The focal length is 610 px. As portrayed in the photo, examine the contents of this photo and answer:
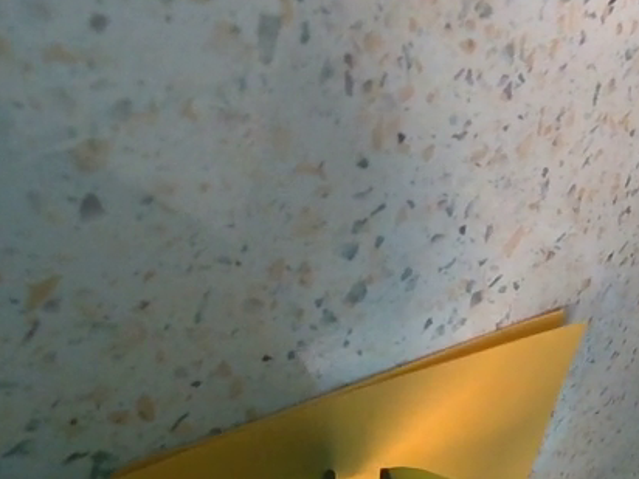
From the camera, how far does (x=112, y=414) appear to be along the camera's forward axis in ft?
0.206

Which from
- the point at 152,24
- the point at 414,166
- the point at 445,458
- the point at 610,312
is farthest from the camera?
the point at 610,312

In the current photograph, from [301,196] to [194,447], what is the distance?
1.28 inches

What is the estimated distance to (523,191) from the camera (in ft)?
0.317

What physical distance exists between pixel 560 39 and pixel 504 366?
0.059 m

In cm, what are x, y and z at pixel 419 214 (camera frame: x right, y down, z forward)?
(1.4, -0.3, 8.2)

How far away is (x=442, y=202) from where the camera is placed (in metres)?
0.084

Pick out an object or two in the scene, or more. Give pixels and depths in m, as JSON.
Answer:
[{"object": "paper", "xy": [456, 406], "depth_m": 0.108}]

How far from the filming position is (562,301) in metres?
0.122

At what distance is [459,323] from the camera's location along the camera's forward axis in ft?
0.327

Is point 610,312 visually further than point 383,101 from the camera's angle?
Yes

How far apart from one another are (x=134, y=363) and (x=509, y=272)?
0.067 meters

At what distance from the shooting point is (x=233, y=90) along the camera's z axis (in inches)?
2.28

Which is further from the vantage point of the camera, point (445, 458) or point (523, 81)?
point (445, 458)

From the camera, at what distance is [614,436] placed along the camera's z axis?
0.618 feet

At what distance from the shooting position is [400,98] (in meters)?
0.072

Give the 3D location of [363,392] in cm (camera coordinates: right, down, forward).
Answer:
(0.7, 2.3, 8.8)

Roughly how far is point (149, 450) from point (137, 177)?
0.032m
